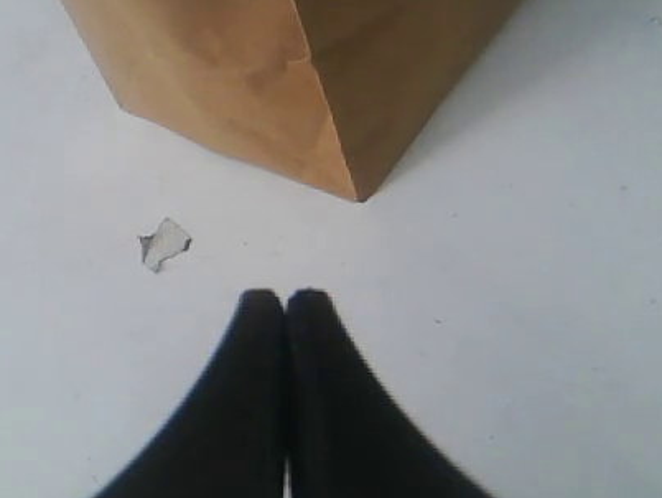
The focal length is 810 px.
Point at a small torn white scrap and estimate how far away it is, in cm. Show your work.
Location: (170, 239)
Edges: (142, 260), (182, 228)
Size in the image = √((182 − 142)² + (260 − 228)²) = 51 px
Physical size ≈ 2.0 cm
Depth = focal length × physical size ÷ size in the image = 810 × 2.0 ÷ 51 = 31.8 cm
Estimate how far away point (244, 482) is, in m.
0.071
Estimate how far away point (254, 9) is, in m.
0.252
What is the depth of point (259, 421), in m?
0.083
